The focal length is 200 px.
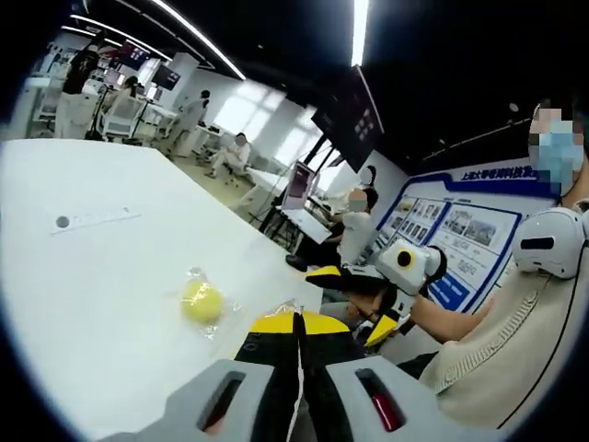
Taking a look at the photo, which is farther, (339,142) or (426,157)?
(426,157)

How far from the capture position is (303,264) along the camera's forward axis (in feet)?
2.477

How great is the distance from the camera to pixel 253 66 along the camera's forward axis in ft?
11.774

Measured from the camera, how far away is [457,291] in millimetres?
1155

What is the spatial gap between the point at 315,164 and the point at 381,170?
1.603 m

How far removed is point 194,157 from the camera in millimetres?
3988

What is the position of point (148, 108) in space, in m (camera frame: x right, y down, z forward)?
(-2.649, -2.007, 2.233)

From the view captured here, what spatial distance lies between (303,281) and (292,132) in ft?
14.923

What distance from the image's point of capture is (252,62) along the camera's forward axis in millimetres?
3518

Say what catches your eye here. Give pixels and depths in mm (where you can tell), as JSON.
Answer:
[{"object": "counter", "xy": [92, 295]}, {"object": "small yellow ball", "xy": [201, 301], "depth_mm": 297}]

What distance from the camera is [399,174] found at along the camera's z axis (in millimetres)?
4172

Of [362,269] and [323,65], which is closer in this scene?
[362,269]

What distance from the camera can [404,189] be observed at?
4.096 metres

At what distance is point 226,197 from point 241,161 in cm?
93.5

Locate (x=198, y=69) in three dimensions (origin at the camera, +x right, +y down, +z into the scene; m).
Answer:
(-3.313, -5.042, 4.337)

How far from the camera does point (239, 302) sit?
1.344 ft

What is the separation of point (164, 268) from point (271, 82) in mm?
5572

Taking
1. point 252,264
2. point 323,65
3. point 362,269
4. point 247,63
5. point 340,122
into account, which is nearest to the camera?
point 362,269
